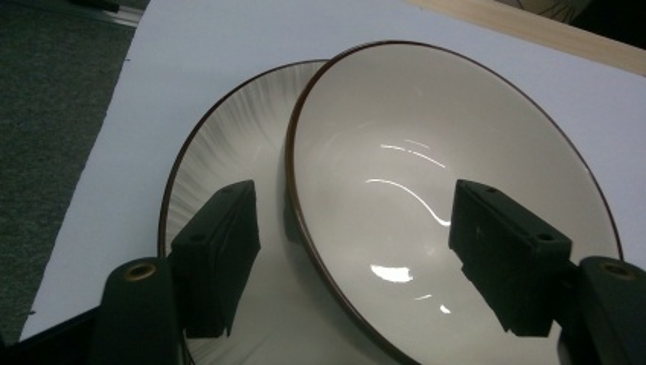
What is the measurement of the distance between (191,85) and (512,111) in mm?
158

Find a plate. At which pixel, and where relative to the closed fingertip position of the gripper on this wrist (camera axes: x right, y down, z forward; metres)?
(221, 160), offset (-0.053, -0.017, 0.026)

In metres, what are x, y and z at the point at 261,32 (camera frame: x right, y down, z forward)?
(-0.040, -0.097, 0.213)

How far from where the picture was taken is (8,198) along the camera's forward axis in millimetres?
706

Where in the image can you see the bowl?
(448, 189)

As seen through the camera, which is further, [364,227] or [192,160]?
[364,227]

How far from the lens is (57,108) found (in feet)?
2.701

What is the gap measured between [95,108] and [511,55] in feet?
3.112

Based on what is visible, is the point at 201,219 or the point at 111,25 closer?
the point at 201,219

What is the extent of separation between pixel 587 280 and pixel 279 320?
0.323 ft

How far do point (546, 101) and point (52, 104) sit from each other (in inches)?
40.86

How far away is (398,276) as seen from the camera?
159mm

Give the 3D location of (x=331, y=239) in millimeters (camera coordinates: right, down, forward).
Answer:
(4, 27, 158)

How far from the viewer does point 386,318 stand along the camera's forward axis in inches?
5.88

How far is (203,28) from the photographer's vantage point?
0.661 feet

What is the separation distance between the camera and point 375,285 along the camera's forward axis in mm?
155

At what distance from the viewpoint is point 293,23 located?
0.738ft

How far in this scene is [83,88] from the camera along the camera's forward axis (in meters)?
0.868

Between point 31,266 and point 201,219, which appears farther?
point 31,266
